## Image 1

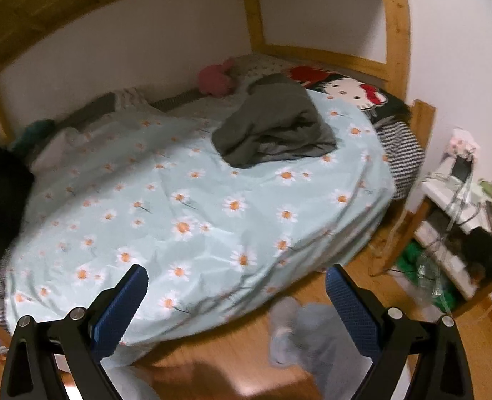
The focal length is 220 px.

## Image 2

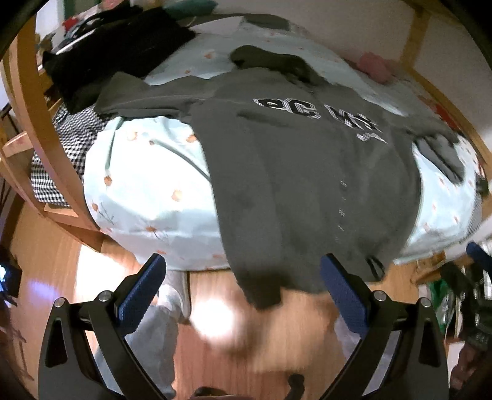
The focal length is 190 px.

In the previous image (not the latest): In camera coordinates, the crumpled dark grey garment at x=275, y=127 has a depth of 541mm.
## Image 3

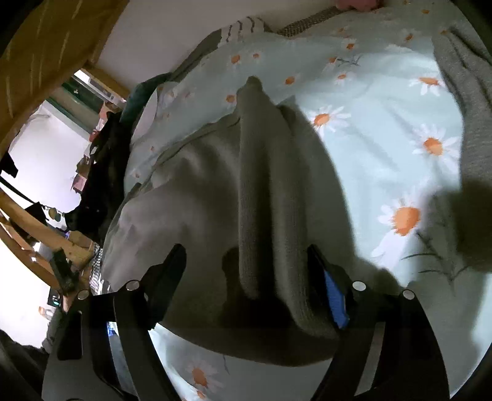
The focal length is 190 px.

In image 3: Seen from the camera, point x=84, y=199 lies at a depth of 731mm.
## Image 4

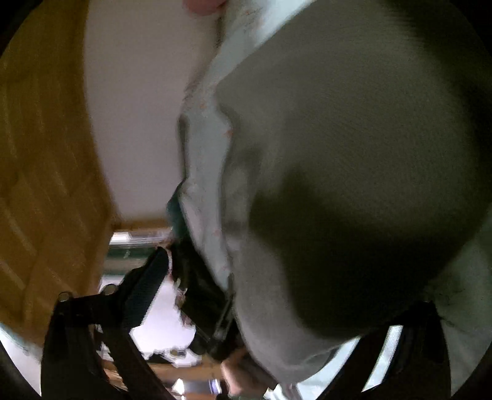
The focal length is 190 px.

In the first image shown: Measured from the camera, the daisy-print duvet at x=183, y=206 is 548mm away.
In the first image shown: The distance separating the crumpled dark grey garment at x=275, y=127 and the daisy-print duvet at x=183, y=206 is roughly 311mm.
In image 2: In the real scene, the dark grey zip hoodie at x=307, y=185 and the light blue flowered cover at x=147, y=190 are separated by 302mm, point to point.
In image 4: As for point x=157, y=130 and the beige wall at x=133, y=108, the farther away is point x=157, y=130.
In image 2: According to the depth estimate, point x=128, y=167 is 320mm from the camera.
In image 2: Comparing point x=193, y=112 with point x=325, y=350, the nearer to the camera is point x=193, y=112.
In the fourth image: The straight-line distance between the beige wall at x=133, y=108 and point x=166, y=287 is 2037mm.
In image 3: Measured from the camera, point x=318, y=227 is 135mm away.
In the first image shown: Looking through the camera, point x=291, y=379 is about 578mm away.
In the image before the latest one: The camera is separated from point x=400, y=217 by 90mm.
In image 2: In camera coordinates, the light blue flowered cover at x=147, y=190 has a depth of 326mm.
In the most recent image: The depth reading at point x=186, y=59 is 823mm.
